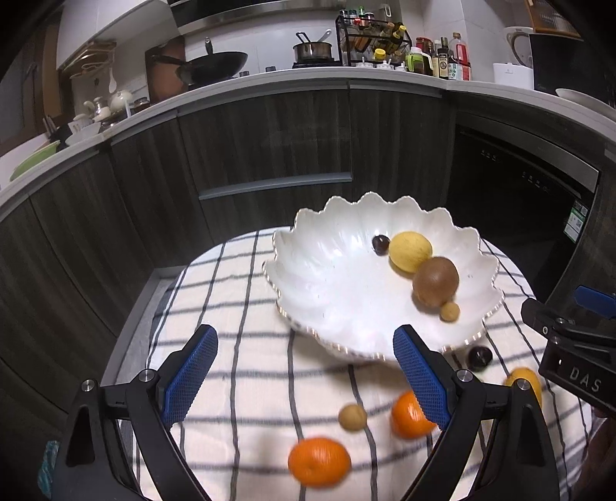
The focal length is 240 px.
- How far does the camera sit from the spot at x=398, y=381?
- ~20.5cm
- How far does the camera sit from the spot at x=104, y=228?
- ~68.1cm
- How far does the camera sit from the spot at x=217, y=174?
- ~78.6cm
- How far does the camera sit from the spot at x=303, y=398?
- ~20.2cm
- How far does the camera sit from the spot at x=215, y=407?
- ~19.3cm
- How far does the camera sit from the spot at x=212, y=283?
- ~34.2cm
